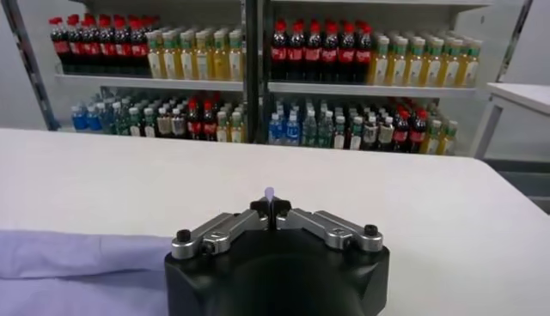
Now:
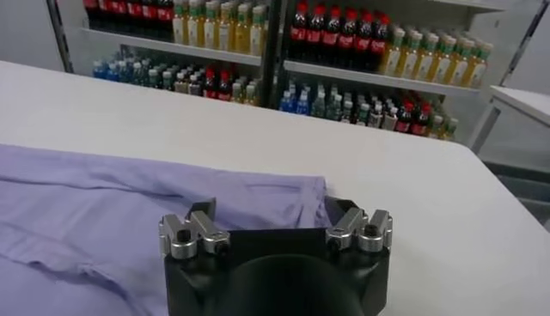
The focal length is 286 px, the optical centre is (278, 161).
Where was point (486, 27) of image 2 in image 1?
[472, 24]
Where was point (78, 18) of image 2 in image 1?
[51, 65]
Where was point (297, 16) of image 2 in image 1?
[276, 36]
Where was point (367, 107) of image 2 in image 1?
[360, 120]
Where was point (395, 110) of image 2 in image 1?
[390, 119]
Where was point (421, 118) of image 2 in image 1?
[419, 125]
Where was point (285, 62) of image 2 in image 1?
[269, 83]
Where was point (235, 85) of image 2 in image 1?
[220, 114]
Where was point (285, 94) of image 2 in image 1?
[273, 116]
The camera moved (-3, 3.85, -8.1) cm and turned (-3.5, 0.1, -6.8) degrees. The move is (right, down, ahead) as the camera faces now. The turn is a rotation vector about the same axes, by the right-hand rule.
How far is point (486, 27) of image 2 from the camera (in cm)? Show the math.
Match in image 1: (472, 24)
Lens distortion: small
Corrected for the turn = (472, 24) rotated by (3.5, -0.1, 6.8) degrees = (493, 27)
Disparity in x = 493 - 486 = 7 px, too small to triangulate
Depth ≈ 130.4 cm
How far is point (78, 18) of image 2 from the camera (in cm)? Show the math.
Match in image 1: (51, 65)
Lens distortion: small
Corrected for the turn = (51, 65) rotated by (3.5, -0.1, 6.8) degrees = (59, 18)
Disparity in x = 59 - 78 = -19 px
Pixels from centre = 59 - 278 = -219 px
Depth = (focal length · move right - pixels from centre · move ahead) / disparity = (286 · (-3) - (-219) · (-8.1)) / (-19) = (-858 - 1773.9) / (-19) = -2631.9 / (-19) = 138.5 cm
